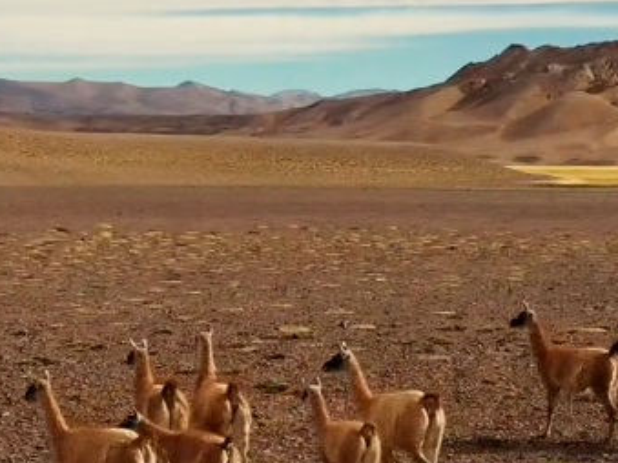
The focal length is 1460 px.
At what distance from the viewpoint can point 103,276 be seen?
1292 inches

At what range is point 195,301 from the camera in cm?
2800

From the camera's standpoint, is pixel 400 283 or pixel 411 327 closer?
pixel 411 327

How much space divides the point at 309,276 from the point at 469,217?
84.7 ft

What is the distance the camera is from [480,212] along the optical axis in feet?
203

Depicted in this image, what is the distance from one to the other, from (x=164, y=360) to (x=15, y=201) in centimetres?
4898

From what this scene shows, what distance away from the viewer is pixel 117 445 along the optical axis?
436 inches

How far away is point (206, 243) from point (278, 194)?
119ft

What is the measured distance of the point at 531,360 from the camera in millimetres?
20528

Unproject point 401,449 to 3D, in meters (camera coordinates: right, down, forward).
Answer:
(0.82, 1.92, 12.76)

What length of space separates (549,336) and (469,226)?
29.1 m

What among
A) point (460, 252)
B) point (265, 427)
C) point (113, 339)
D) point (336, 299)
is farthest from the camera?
point (460, 252)

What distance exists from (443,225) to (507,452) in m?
38.7

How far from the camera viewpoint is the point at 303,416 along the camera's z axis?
1668 centimetres

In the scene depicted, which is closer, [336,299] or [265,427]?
[265,427]

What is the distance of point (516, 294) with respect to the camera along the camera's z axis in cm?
2950

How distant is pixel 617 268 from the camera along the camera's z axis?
3543 cm

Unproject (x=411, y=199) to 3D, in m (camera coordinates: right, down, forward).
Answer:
(5.18, -1.59, 74.11)

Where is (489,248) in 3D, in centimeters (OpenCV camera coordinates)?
(519, 51, 4187)

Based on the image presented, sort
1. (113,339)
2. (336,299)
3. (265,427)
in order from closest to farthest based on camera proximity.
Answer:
1. (265,427)
2. (113,339)
3. (336,299)

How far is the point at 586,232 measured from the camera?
48.9m

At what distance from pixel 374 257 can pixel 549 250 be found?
19.1 ft
